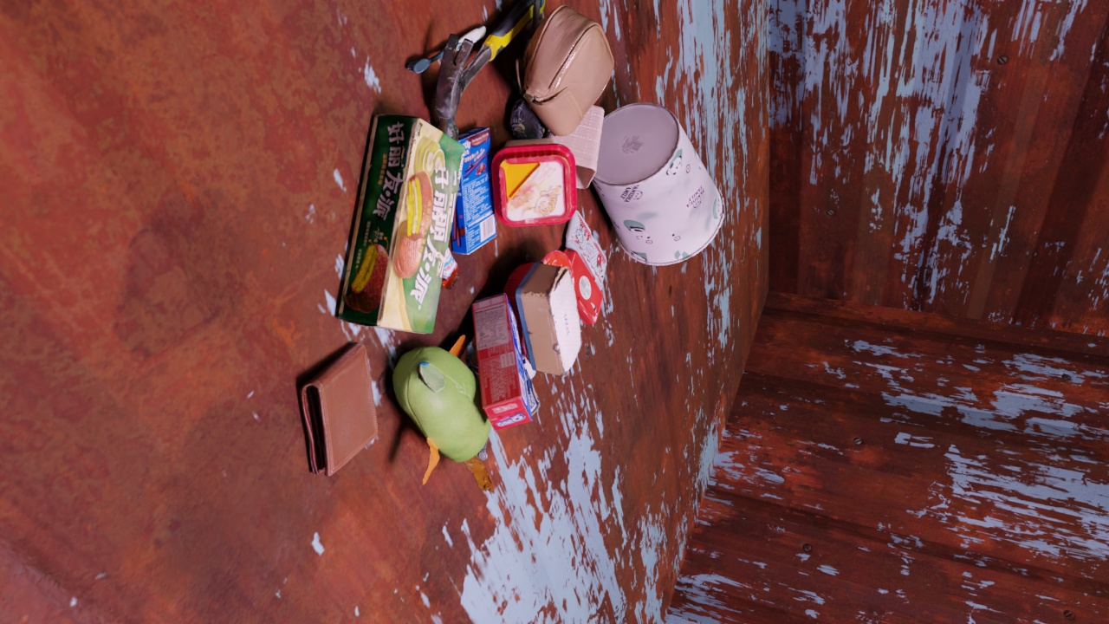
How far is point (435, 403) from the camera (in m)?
1.02
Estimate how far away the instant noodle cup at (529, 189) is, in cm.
114.2
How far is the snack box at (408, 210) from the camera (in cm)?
92.4
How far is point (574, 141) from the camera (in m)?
1.22
